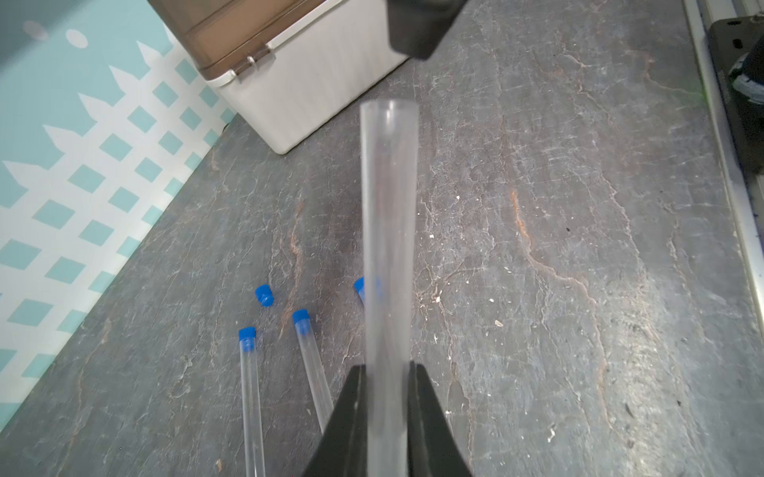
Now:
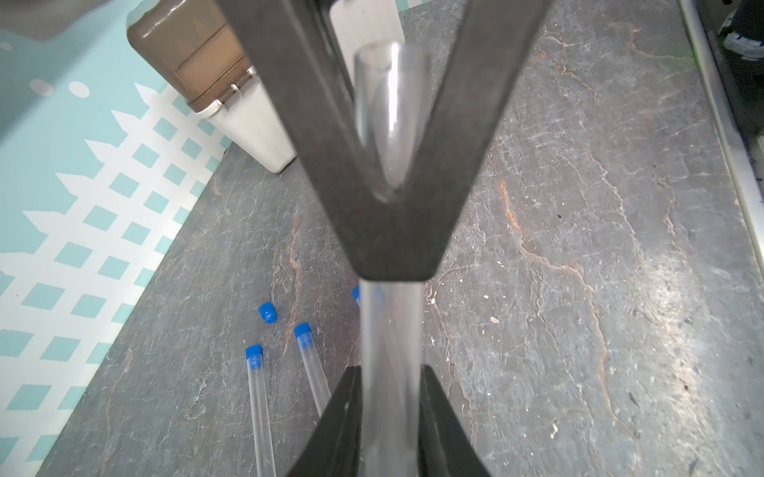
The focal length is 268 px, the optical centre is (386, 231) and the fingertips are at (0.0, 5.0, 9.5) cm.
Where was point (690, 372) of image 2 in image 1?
[683, 389]
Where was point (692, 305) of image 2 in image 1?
[689, 326]
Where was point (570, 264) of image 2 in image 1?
[576, 277]
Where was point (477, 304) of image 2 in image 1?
[482, 306]
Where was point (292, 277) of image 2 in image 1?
[292, 262]
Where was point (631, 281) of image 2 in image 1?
[633, 298]
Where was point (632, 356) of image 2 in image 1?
[630, 369]
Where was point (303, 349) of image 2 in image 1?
[301, 335]
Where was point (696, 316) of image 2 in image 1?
[691, 337]
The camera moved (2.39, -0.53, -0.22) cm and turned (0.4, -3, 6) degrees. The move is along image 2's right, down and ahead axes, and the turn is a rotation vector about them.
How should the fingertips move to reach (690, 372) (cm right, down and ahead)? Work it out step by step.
Match in image 1: (683, 389)
Lens distortion: small
Without the rotation = (683, 389) rotated by (-0.4, 3, -6) degrees = (734, 367)
Shift in x = 734 - 690 = 44 px
Pixels from centre = 734 - 386 = 348 px
Depth = (focal length * move right - pixels from centre * move ahead) / shift = (268 * 2.39 - 348 * (-0.22)) / 44 = (640.52 - (-76.56)) / 44 = 717.08 / 44 = 16.3 cm
Right of the camera: about 18.6 cm
Down from the camera: about 8.1 cm
Offset = (right, down, depth) - fingertips = (18.6, 8.1, 16.3) - (0.0, 5.0, 9.5) = (18.6, 3.1, 6.8) cm
Between the fingers? no
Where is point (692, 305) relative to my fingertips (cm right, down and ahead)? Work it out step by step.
Match in image 1: (689, 326)
Lens distortion: small
Without the rotation = (689, 326) rotated by (-0.4, 3, -6) degrees = (733, 299)
Shift in x = 733 - 692 = 41 px
Pixels from centre = 733 - 386 = 347 px
Depth = (focal length * move right - pixels from centre * move ahead) / shift = (268 * 2.39 - 347 * (-0.22)) / 41 = (640.52 - (-76.34)) / 41 = 716.86 / 41 = 17.5 cm
Right of the camera: about 20.1 cm
Down from the camera: about 4.6 cm
Offset = (right, down, depth) - fingertips = (20.1, 4.6, 17.5) - (0.0, 5.0, 9.5) = (20.1, -0.4, 8.0) cm
Between the fingers? no
